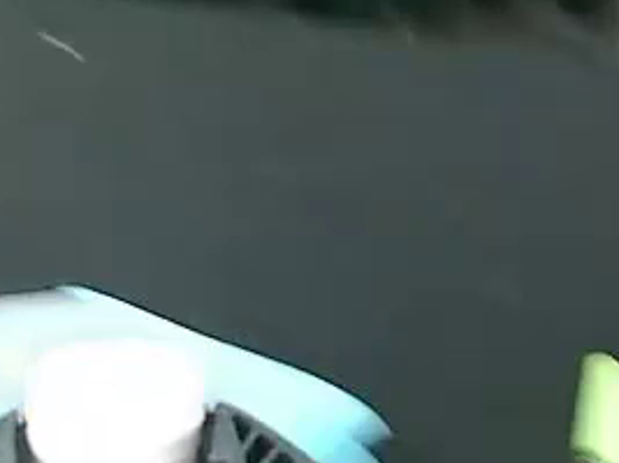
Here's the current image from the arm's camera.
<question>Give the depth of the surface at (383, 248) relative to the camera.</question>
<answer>40 cm</answer>
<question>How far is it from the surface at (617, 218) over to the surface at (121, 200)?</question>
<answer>19 cm</answer>
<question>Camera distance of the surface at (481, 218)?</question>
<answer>41 cm</answer>
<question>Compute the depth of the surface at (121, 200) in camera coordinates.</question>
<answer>42 cm</answer>
